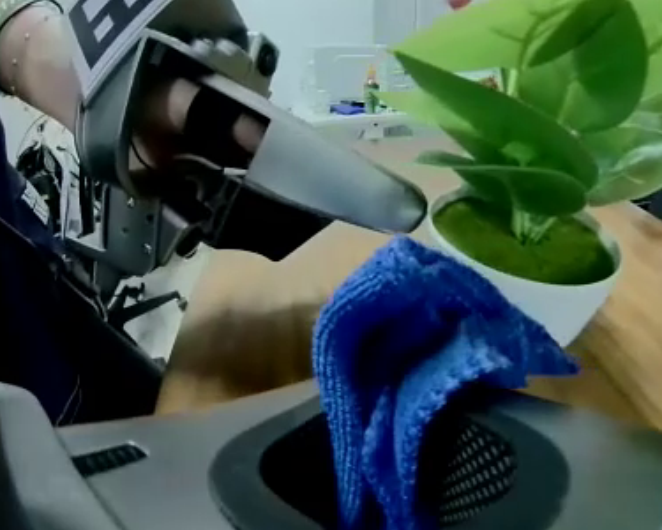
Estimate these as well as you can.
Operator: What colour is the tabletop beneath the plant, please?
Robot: Light wood brown
Operator: Need the farther of the point at (359,174) and the point at (399,338) from the camera.
Robot: The point at (359,174)
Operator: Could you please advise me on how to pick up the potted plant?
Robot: Hold it gently by the pot, keeping it upright and avoiding the leaves.
Operator: Range to the bunched blue knitted cloth seen at (413,325)? No need to be exact.
Robot: 75mm
Operator: What is the depth value of the point at (343,477)? No need to be exact.
Robot: 76mm
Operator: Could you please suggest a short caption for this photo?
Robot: Tabletop scene with gripper and plant
